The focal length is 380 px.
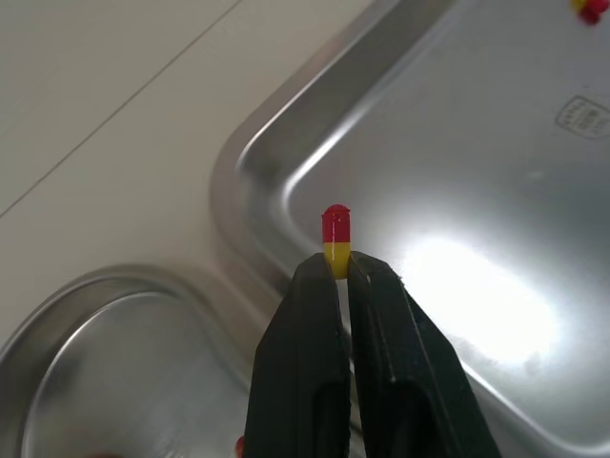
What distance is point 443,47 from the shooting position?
0.21 meters

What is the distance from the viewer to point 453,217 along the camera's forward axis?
6.62 inches

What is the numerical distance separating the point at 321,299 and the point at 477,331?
0.10 m

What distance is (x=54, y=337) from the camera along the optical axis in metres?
0.16

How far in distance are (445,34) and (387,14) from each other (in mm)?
39

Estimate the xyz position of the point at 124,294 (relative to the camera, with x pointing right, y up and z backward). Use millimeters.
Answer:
(-85, -29, -168)

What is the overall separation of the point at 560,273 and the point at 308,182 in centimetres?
11.6

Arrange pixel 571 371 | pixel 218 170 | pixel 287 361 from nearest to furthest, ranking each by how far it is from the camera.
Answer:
pixel 287 361, pixel 571 371, pixel 218 170

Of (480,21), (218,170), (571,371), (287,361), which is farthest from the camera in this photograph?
(480,21)

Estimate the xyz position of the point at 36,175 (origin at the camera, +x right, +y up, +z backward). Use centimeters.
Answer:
(-16.7, 3.4, -22.2)

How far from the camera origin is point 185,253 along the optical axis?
175 millimetres

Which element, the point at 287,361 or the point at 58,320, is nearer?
the point at 287,361

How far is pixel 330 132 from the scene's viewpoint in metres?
0.19

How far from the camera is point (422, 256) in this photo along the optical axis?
16.3 centimetres

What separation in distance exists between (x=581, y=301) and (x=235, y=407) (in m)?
0.14

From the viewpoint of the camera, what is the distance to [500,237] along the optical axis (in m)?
0.16

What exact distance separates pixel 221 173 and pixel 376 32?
0.360ft

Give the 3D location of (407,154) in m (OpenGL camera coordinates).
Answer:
(0.047, 0.037, -0.183)

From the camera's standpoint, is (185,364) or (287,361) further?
(185,364)

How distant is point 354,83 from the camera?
0.19 metres

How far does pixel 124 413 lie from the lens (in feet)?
0.53

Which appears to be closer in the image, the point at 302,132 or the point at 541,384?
the point at 541,384

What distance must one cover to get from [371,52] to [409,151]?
0.190 ft
